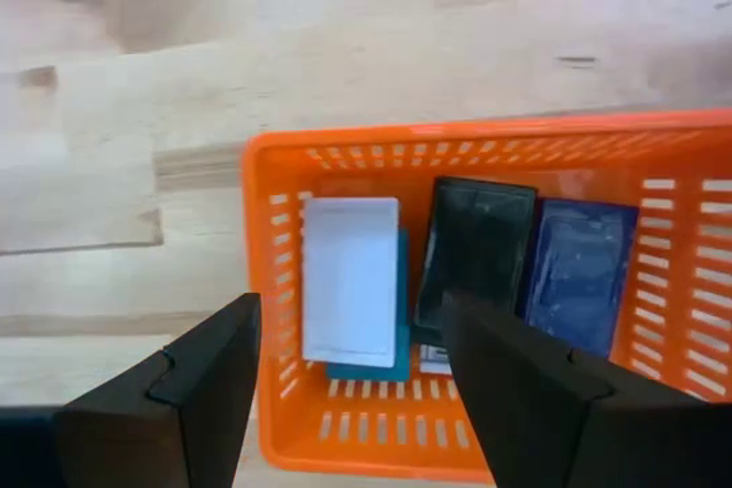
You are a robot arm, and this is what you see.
<question>Can the hand, opened 0.05 m, get around the white flat rectangle? Yes or no?</question>
<answer>Yes</answer>
<question>wondering how long the white flat rectangle is
Tell me briefly.</question>
<answer>Around 0.061 m, longest side.</answer>
<question>What's the as-the-crow-flies distance from the white flat rectangle near (350, 277) to the orange tray near (271, 258)? Tell me briefly.</question>
<answer>It's about 0.031 m.</answer>
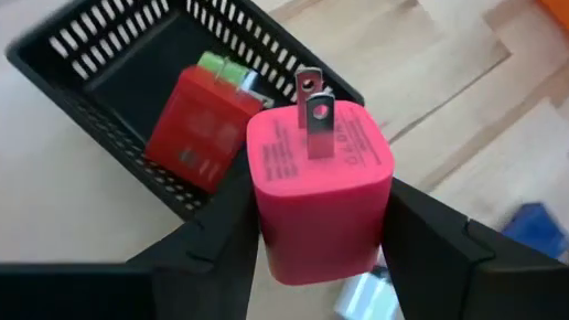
<question>Can the hand, opened 0.072 m, get around the pink plug block? Yes or no?</question>
<answer>Yes</answer>
<question>wondering how long the pink plug block is
Tell me briefly.</question>
<answer>Around 0.055 m, longest side.</answer>
